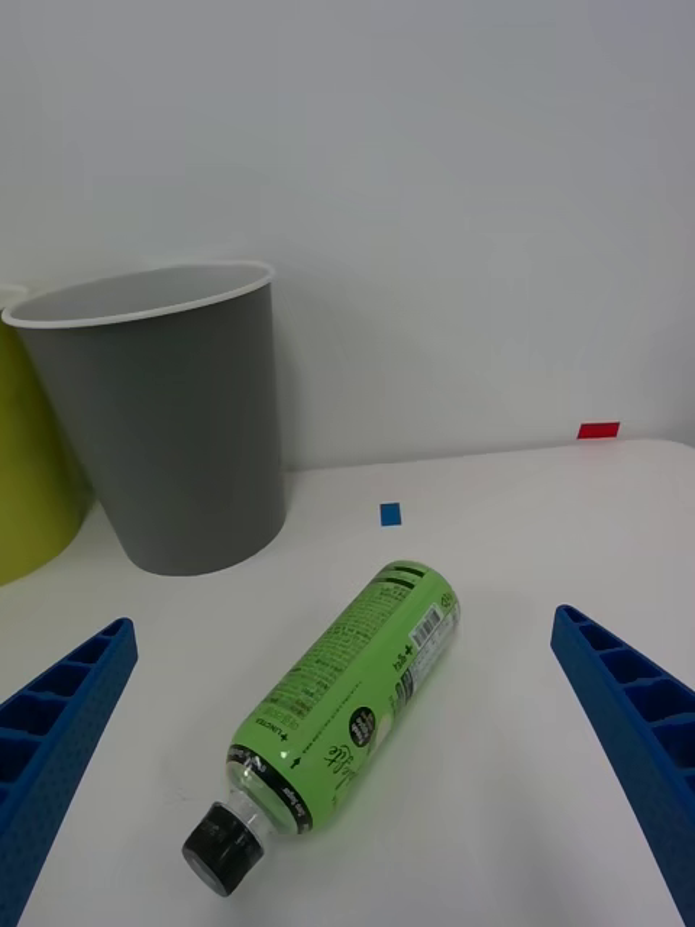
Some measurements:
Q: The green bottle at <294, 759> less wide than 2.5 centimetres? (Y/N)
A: N.
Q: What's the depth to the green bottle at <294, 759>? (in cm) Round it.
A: 27 centimetres.
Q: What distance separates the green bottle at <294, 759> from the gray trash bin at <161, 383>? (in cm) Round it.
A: 25 centimetres.
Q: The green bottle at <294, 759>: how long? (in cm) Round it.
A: 21 centimetres.
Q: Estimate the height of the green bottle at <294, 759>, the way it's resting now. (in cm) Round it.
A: 6 centimetres.
